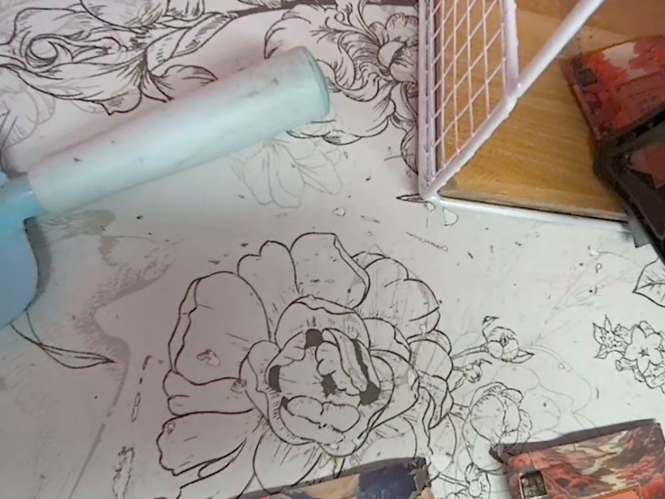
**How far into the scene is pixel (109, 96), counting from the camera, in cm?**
23.1 cm.

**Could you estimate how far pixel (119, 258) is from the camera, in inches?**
8.5 in.

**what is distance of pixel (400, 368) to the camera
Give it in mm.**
220 mm.

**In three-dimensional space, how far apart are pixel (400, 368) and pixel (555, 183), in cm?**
9.6 cm.

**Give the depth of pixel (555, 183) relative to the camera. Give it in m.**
0.229 m.

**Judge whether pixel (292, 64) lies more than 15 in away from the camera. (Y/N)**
N.

